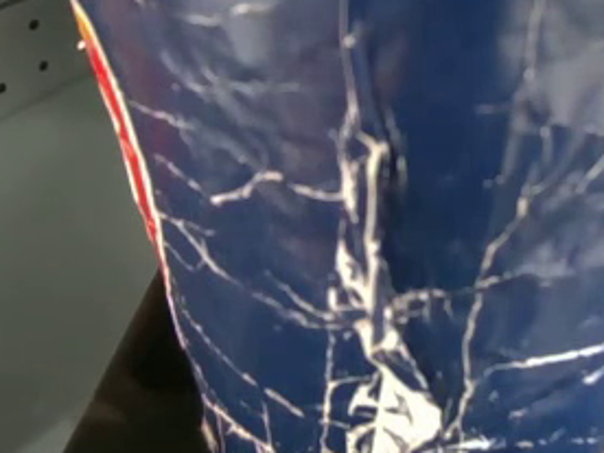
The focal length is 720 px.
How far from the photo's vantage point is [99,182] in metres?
0.317

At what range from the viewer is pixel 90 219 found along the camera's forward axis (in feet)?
0.991

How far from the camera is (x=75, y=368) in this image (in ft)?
0.830

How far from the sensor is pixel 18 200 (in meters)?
0.303

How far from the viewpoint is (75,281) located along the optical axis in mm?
279

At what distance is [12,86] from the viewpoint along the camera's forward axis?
327 millimetres

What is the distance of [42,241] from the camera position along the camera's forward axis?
11.42 inches
